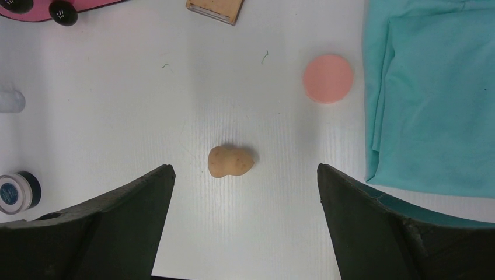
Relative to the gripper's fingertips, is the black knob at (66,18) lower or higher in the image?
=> higher
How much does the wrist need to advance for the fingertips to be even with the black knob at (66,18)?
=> 0.245m
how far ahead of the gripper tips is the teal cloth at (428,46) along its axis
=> 0.152m
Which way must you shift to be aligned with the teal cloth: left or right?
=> right
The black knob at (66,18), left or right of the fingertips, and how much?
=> 0.231m to the left
